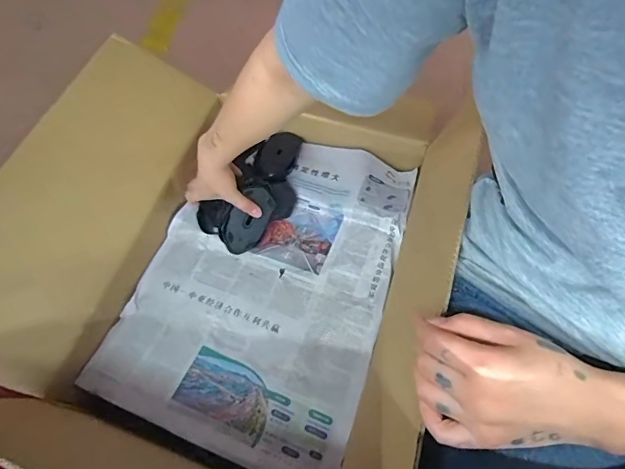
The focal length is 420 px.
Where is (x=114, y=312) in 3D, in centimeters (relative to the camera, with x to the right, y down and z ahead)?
(-30.0, 11.8, 63.9)

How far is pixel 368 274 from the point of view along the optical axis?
0.651 meters

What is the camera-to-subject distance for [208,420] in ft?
1.870

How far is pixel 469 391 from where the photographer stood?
0.292 meters

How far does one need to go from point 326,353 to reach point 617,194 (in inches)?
18.69

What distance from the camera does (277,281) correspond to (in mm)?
665

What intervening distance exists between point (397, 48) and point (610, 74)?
0.377 ft

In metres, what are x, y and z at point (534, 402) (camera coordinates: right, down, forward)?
(0.150, 0.113, 0.284)

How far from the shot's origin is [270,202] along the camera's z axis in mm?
680

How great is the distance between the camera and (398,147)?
739 mm

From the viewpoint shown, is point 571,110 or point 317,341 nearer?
point 571,110

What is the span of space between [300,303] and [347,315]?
73 millimetres

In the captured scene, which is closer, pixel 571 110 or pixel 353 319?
pixel 571 110

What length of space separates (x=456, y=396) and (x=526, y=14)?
0.789 feet

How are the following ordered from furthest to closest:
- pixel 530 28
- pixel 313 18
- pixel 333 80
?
pixel 333 80 > pixel 313 18 > pixel 530 28

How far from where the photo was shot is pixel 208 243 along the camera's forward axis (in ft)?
2.313

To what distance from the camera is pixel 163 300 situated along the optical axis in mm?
662

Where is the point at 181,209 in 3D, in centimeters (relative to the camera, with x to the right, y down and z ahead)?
(-22.7, -4.4, 73.1)

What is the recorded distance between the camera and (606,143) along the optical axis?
0.180 metres

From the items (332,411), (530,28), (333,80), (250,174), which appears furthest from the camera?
(250,174)

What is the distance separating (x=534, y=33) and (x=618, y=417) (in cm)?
24.9

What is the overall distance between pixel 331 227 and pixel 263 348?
22.8 cm

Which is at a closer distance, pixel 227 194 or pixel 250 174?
pixel 227 194
